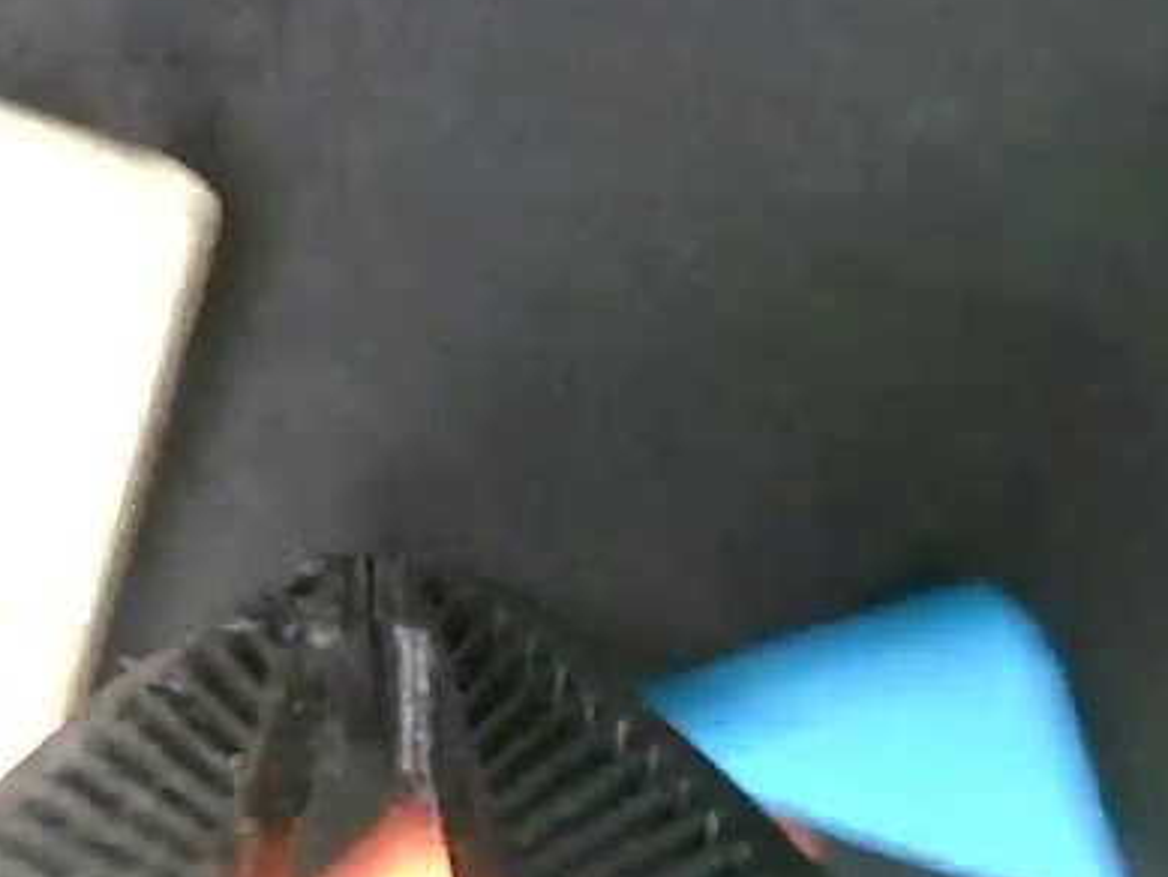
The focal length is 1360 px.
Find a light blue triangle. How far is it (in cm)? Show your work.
Pixel: (911, 737)
Endpoints: (881, 852), (969, 587)
Size in the image = √((969 - 881)² + (852 - 587)²) = 279 px
Physical size ≈ 2.6 cm
Distance from the camera = focal length · physical size / size in the image = 1360 · 2.6 / 279 = 12.7 cm
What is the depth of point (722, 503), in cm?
12.2
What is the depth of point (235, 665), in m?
0.108
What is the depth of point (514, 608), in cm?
11.8
